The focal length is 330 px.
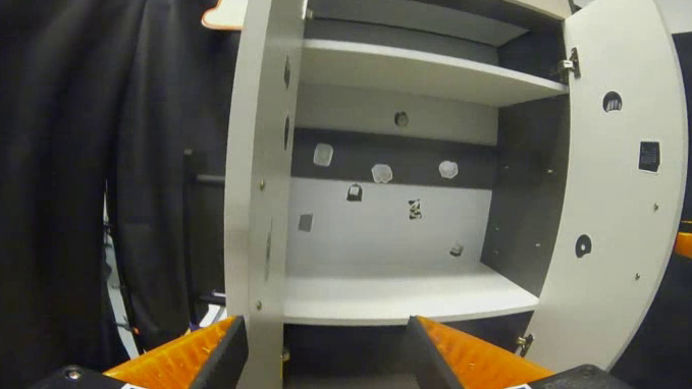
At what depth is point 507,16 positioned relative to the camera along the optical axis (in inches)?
19.00

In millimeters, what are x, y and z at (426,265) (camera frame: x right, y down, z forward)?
(187, 187, 723)

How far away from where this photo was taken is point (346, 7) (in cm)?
55.5

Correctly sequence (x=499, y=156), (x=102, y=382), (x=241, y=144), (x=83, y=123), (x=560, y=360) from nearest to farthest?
1. (x=102, y=382)
2. (x=241, y=144)
3. (x=560, y=360)
4. (x=83, y=123)
5. (x=499, y=156)

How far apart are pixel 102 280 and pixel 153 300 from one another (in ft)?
0.551

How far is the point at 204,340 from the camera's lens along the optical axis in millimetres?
119

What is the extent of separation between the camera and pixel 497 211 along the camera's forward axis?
709 millimetres

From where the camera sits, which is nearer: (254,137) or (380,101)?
(254,137)

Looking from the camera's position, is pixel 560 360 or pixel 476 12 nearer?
pixel 560 360

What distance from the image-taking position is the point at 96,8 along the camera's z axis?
41.1cm

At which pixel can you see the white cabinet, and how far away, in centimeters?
[411, 75], 53.4 centimeters

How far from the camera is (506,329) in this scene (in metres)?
0.560

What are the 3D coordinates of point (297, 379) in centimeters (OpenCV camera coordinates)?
(-8.4, 39.4, 51.4)

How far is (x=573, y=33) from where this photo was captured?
15.97 inches

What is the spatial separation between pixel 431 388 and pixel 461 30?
2.438 ft

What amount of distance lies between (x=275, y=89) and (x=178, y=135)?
0.612 m

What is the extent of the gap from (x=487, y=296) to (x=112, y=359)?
95.4cm

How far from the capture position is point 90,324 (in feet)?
1.719
